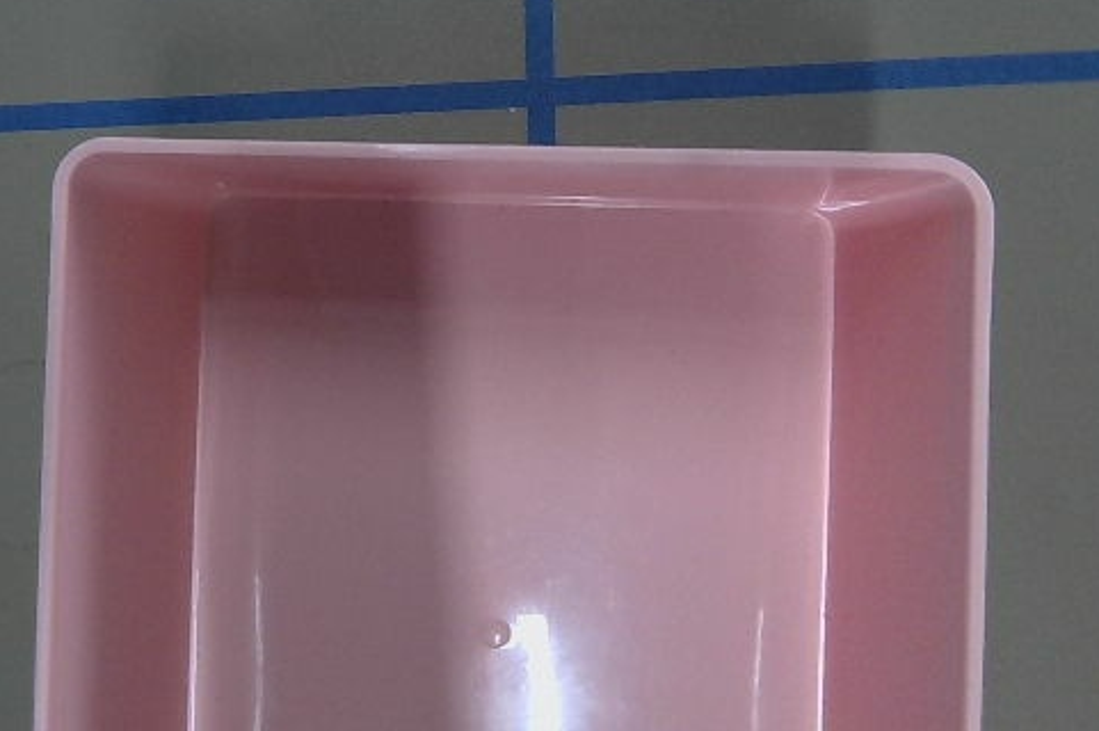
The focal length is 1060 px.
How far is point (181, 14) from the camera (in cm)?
39.4
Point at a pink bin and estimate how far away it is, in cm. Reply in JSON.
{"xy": [467, 455], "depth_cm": 37.3}
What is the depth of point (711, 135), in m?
0.366
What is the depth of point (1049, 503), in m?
0.349
